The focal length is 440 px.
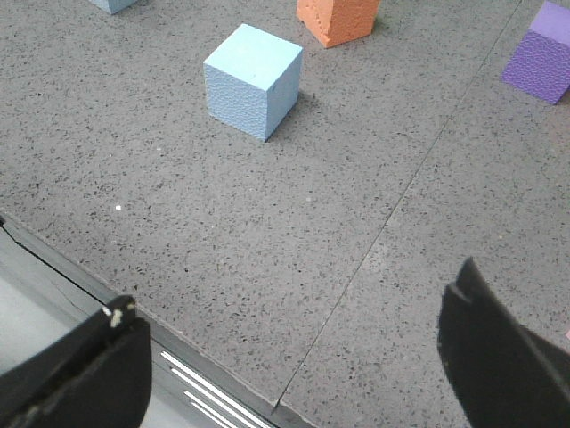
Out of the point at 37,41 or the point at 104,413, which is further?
the point at 37,41

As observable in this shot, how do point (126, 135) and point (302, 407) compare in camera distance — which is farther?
point (126, 135)

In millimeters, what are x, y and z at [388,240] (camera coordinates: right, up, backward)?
(82, -28, -340)

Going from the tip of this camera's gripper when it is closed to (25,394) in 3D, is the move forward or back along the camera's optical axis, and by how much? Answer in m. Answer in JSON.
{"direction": "back", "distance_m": 0.045}

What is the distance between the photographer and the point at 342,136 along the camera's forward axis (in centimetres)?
39.5

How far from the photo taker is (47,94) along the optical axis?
396 mm

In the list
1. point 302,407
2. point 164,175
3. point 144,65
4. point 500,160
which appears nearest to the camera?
point 302,407

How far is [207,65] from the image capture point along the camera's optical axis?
0.347m

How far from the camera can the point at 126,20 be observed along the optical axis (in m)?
0.460

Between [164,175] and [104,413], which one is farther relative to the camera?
[164,175]

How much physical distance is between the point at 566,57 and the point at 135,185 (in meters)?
0.397

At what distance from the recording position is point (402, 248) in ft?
1.104

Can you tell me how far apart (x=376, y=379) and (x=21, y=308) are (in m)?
1.100

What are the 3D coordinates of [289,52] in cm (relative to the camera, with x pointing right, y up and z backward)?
(0.5, 12.4, -36.1)

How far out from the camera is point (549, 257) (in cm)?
34.2

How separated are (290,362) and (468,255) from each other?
160 mm

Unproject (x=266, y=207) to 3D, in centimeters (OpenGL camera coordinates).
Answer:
(-1.2, -0.3, -34.8)

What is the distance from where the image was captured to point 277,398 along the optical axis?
10.72 inches

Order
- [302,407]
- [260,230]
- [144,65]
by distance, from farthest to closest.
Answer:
[144,65]
[260,230]
[302,407]

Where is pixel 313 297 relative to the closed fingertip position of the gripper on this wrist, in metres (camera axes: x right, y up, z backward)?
(0.019, -0.034, -0.193)

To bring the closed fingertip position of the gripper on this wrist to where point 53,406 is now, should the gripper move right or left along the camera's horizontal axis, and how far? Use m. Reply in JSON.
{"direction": "left", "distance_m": 0.041}

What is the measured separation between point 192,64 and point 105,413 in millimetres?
387

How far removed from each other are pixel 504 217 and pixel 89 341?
34.9 centimetres

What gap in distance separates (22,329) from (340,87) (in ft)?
3.399

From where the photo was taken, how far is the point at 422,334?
11.84 inches

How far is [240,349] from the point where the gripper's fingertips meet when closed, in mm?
183

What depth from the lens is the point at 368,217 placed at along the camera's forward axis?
0.350m
